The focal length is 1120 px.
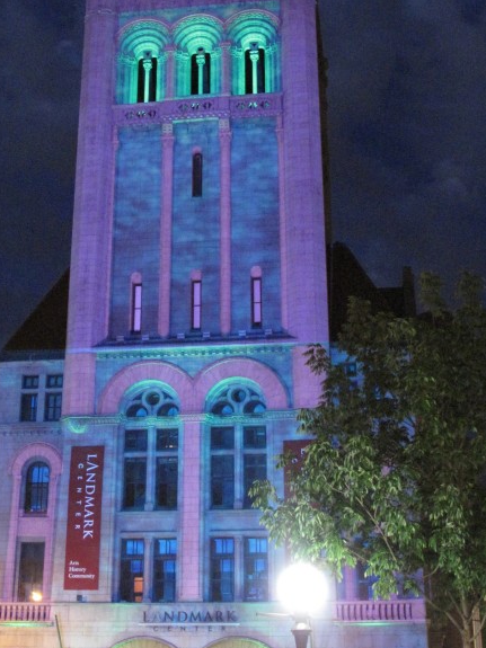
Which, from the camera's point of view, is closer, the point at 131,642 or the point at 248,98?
the point at 131,642

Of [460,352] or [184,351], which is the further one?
[184,351]

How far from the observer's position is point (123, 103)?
219 ft

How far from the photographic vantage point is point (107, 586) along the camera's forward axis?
56394mm

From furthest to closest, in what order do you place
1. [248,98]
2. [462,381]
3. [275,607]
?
[248,98] → [275,607] → [462,381]

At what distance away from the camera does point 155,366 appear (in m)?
60.0

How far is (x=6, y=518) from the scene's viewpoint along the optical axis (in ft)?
195

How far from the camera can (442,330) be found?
32.6 metres

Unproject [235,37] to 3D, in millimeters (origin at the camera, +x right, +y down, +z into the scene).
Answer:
(-466, -17385, 67277)

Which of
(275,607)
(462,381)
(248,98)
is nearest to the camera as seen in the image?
(462,381)

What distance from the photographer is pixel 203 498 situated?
57.6 metres

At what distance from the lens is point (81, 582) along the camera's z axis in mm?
56161

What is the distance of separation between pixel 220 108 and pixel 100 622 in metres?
29.5

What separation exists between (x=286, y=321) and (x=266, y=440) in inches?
256

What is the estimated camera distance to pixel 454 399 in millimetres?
31918

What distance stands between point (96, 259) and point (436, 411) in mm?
35219

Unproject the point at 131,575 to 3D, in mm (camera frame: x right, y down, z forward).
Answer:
(-5716, 12820, 57654)

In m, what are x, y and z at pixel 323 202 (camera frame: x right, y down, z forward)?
(4.57, -6.97, 64.04)

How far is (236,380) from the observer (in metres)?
59.6

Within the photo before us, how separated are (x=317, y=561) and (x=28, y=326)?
34742mm

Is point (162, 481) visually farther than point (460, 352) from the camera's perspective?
Yes

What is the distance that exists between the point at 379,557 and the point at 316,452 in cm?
329

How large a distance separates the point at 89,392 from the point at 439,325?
2980 centimetres
